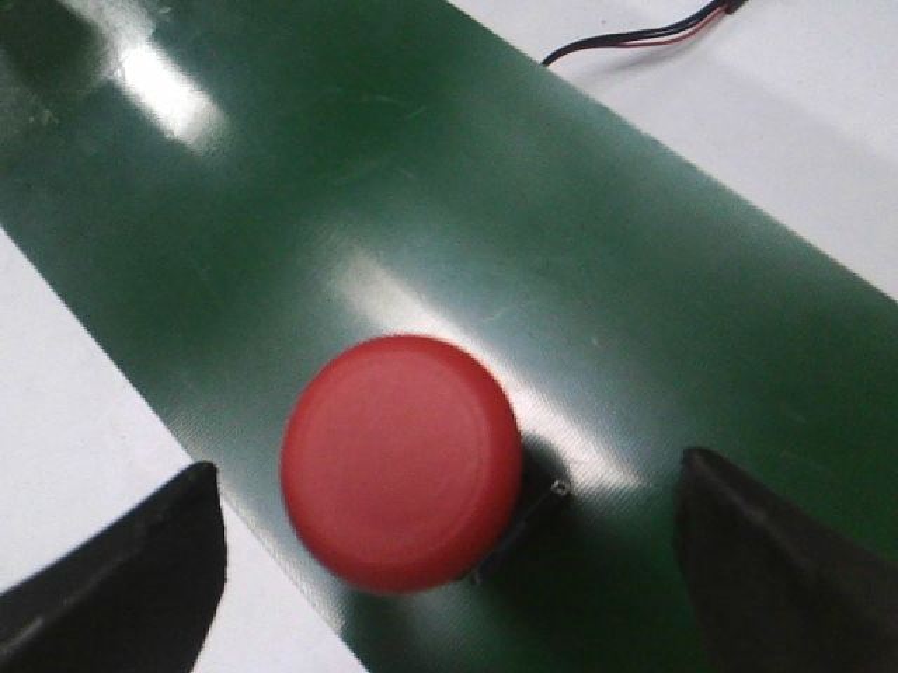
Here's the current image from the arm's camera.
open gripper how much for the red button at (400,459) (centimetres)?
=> 3 cm
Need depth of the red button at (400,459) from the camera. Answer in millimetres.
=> 92 mm
